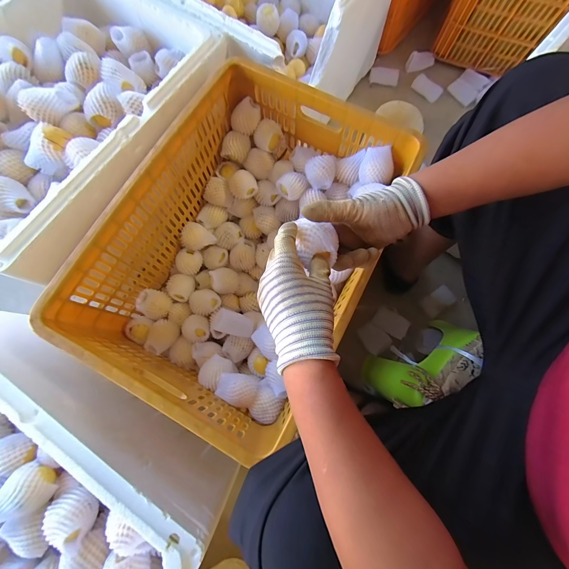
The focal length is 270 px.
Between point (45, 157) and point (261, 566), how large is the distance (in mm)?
676

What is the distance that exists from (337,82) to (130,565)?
4.373 feet

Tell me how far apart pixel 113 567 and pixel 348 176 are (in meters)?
0.74

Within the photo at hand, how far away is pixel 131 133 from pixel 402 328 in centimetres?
70.5

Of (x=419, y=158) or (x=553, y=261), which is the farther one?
(x=419, y=158)

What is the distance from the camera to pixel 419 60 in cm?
86.1

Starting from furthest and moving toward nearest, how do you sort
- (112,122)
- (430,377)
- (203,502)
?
(112,122) > (430,377) > (203,502)

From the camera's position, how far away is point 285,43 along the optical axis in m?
0.79

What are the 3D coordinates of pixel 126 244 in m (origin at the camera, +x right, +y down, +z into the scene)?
(-0.286, -0.072, 0.496)

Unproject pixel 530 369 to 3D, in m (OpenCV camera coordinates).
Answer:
(0.312, 0.108, 0.348)

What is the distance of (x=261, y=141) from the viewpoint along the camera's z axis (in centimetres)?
62.3

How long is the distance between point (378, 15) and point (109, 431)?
1.16 metres

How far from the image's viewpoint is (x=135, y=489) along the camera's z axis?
36.5 cm

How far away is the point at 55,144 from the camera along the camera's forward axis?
0.48 m

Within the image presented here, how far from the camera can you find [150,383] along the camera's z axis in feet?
1.31

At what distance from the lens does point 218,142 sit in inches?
23.76

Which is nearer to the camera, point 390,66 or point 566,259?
point 566,259

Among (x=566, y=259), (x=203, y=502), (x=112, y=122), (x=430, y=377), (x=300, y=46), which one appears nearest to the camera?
(x=566, y=259)

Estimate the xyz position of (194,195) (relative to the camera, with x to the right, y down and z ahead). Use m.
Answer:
(-0.202, -0.200, 0.619)

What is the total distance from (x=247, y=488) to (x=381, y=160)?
555mm

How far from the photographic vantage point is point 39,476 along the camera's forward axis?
409 millimetres

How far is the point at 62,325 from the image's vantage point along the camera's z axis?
426 mm

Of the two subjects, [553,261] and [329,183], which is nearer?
[553,261]
